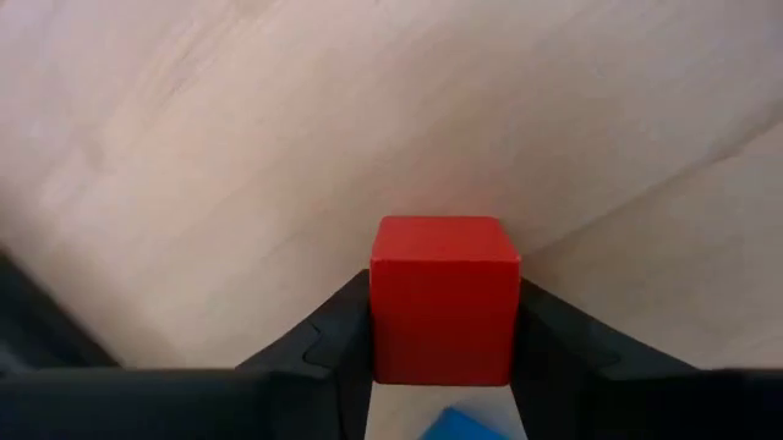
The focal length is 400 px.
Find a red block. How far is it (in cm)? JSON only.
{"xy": [444, 263], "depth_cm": 7.5}
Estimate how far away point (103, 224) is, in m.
0.12
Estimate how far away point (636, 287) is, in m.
0.10
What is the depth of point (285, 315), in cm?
12.1
